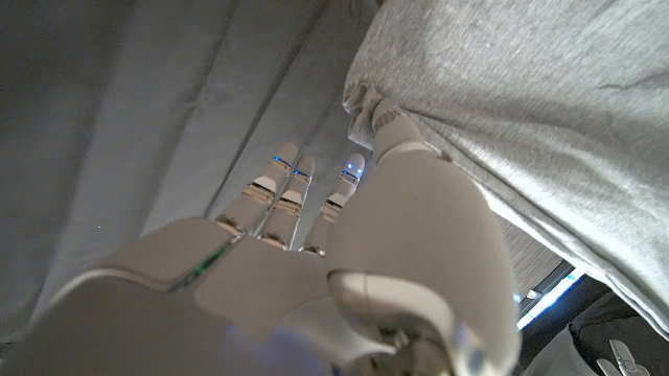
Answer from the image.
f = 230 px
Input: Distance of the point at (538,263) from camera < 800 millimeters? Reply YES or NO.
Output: NO
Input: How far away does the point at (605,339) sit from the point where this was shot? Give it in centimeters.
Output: I'd estimate 84.5 centimeters.
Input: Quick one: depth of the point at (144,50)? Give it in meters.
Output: Its depth is about 0.282 meters.
